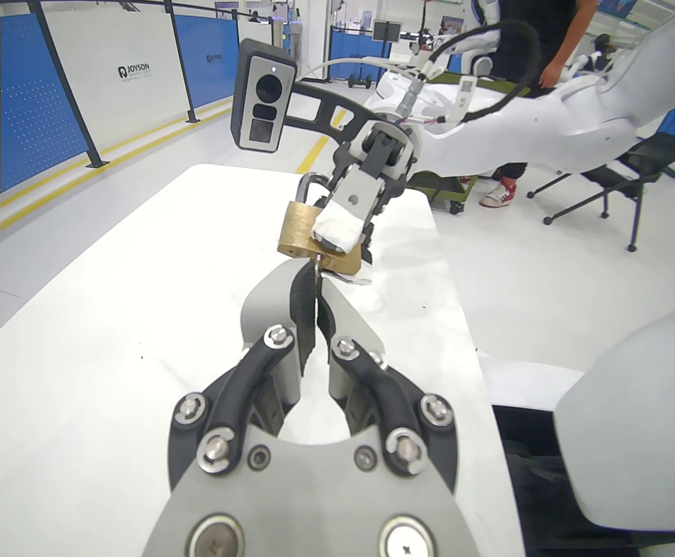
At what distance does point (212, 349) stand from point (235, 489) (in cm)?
25.9

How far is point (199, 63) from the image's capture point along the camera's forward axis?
9.219 ft

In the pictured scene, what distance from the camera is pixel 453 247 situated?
1563 mm

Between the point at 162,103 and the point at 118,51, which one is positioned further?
the point at 162,103

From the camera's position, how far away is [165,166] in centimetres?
209.6

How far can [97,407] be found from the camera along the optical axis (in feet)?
0.759

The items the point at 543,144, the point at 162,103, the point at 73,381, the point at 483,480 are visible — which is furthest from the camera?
the point at 162,103

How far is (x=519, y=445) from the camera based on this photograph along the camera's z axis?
0.529 metres

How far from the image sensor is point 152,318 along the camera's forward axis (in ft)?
1.014

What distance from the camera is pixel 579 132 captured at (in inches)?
11.71

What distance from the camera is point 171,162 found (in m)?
2.150

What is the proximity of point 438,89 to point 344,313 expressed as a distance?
0.309m

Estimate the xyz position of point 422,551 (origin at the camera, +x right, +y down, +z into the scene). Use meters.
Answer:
(0.019, 0.050, 0.043)

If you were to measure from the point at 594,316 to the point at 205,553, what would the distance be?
1900 mm

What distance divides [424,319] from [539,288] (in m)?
1.491

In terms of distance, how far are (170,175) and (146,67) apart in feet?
4.069

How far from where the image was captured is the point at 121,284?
1.130ft

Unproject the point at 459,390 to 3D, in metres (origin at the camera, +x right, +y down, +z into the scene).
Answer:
(0.154, 0.120, 0.272)

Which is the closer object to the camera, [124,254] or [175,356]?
[175,356]

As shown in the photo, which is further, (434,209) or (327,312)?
(434,209)

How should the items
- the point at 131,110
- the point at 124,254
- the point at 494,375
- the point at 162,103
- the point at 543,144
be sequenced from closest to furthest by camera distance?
the point at 543,144 < the point at 124,254 < the point at 494,375 < the point at 131,110 < the point at 162,103

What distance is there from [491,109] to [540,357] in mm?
1296

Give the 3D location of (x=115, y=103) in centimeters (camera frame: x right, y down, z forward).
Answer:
(-176.1, -153.7, 202.0)
